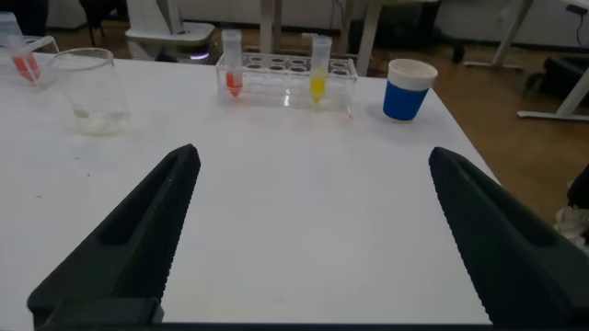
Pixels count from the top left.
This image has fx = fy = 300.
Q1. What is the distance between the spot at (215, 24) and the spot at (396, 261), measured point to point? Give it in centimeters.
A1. ~364.6 centimeters

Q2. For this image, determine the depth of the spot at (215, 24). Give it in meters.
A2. It's roughly 3.373 meters from the lens.

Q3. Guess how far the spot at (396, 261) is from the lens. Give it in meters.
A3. The depth is 0.320 meters.

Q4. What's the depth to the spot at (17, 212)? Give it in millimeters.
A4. About 340 millimeters.

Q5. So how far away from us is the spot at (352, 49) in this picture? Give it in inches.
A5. 113.7 inches.

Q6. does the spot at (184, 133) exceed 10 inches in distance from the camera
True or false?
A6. True

